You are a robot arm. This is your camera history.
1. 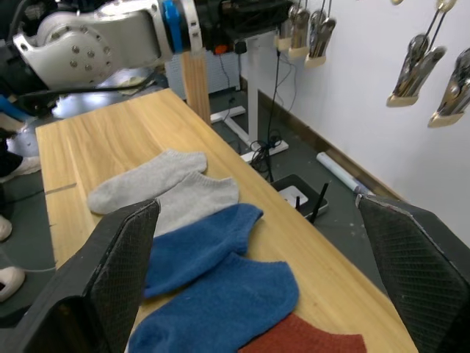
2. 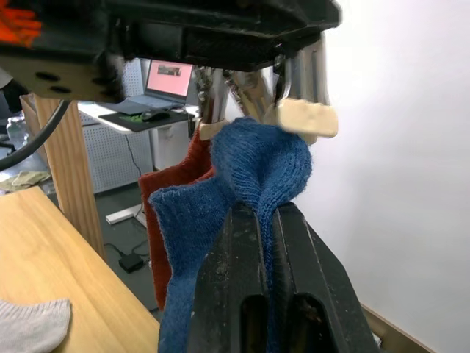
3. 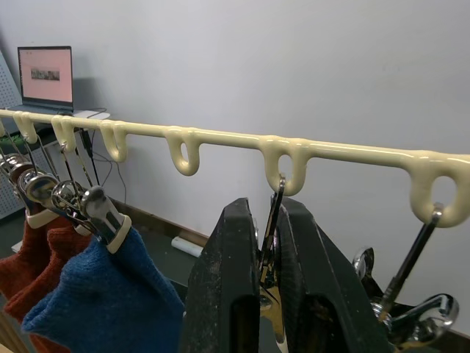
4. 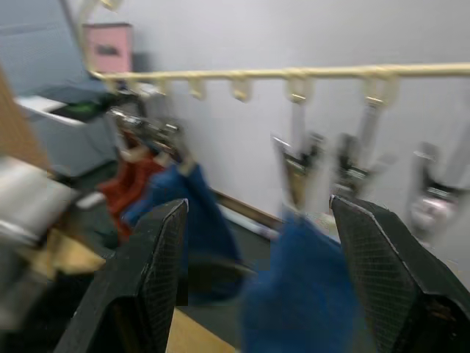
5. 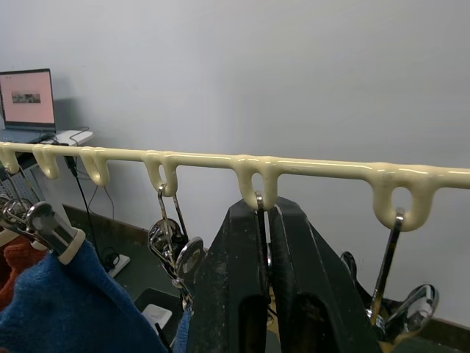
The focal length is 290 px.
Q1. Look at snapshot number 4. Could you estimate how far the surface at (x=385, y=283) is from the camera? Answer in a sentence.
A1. The surface at (x=385, y=283) lies at roughly 6.9 cm from the camera.

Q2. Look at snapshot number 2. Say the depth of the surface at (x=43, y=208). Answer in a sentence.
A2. From the lens, the surface at (x=43, y=208) is about 42.2 cm away.

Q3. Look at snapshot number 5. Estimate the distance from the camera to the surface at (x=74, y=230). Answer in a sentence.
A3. The camera is separated from the surface at (x=74, y=230) by 15.7 cm.

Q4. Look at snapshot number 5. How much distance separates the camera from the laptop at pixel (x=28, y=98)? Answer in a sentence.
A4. The z-distance from the camera to the laptop at pixel (x=28, y=98) is 104.5 cm.

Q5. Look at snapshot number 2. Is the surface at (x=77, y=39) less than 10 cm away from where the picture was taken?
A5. yes

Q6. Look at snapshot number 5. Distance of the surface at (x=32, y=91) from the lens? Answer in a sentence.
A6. The z-distance from the camera to the surface at (x=32, y=91) is 102.7 cm.

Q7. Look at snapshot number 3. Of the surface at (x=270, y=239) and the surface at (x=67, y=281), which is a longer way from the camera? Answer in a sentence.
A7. Between the surface at (x=67, y=281) and the surface at (x=270, y=239), the one that lies farther from the camera is the surface at (x=67, y=281).

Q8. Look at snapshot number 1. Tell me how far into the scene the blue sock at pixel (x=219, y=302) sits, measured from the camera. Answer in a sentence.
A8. The estimated depth of the blue sock at pixel (x=219, y=302) from the camera is 28.8 cm.

